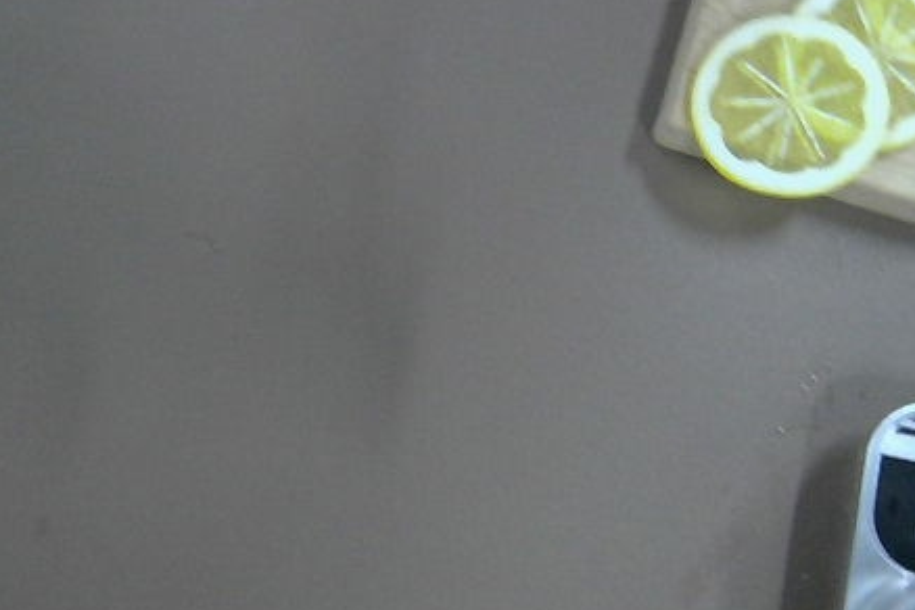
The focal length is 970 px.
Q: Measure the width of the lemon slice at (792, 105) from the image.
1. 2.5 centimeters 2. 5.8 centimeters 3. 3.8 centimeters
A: 2
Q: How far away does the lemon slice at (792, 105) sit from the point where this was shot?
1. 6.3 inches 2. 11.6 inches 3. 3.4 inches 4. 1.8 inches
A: 2
